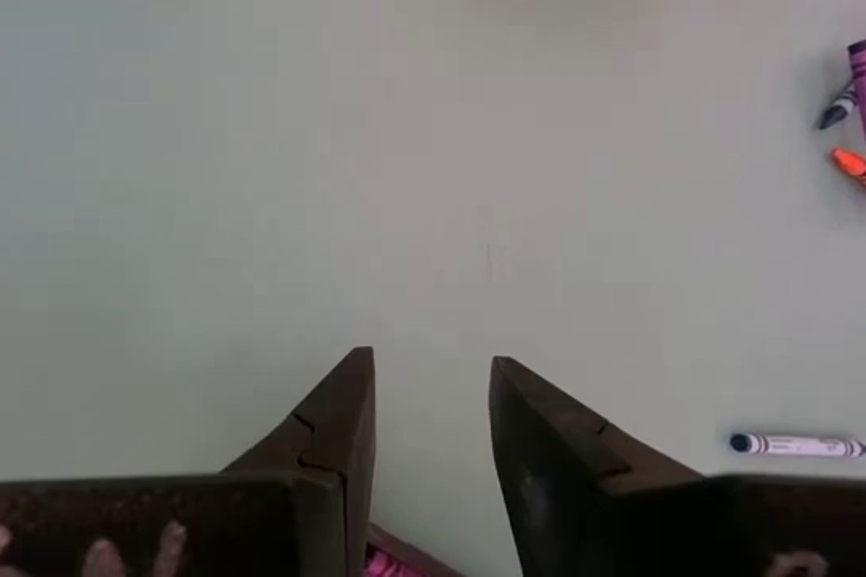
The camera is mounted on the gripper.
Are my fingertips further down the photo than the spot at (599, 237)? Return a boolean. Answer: True.
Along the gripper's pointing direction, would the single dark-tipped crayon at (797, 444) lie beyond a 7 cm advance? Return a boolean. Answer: True
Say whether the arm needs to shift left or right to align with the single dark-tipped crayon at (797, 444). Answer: Right.
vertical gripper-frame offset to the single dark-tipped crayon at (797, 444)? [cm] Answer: 10.5 cm down.
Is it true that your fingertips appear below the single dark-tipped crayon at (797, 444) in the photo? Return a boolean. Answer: False.
